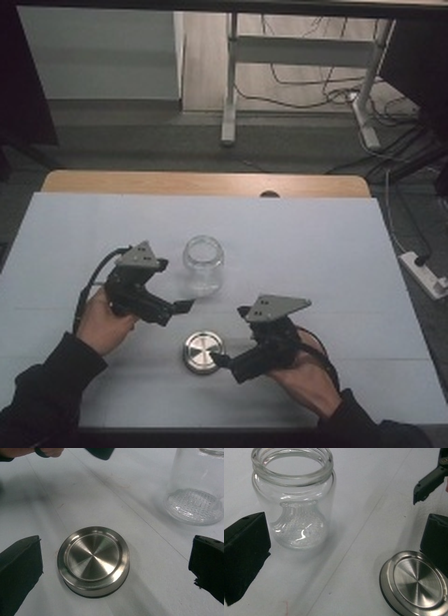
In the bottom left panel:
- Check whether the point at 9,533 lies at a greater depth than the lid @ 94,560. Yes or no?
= yes
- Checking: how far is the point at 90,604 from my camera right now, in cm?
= 13.8
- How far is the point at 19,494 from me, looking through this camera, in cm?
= 24.8
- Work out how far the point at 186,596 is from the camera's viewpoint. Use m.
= 0.140
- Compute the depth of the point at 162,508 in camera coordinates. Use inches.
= 8.3
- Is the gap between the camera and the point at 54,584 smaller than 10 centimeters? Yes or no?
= no
